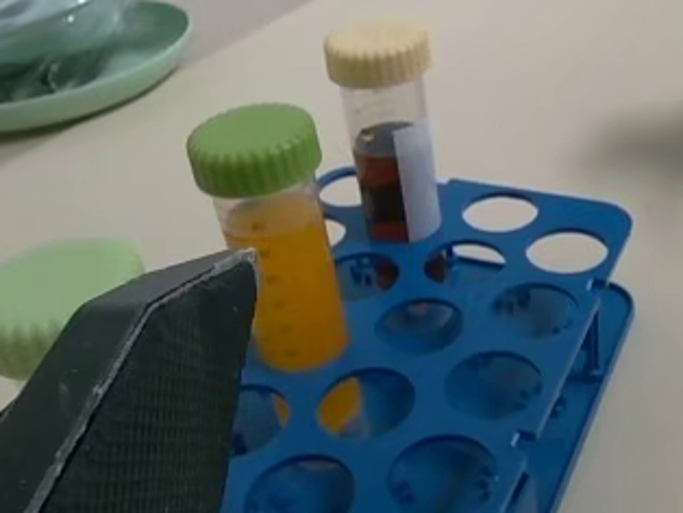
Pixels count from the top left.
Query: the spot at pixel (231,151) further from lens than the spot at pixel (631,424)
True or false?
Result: false
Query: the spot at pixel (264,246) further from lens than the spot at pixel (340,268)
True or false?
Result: false
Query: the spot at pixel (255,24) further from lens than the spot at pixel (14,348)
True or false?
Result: true
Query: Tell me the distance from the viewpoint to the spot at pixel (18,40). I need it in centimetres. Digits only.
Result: 56.8
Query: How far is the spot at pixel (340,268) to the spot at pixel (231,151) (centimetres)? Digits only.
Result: 9.2
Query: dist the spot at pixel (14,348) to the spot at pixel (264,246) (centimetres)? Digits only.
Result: 7.7
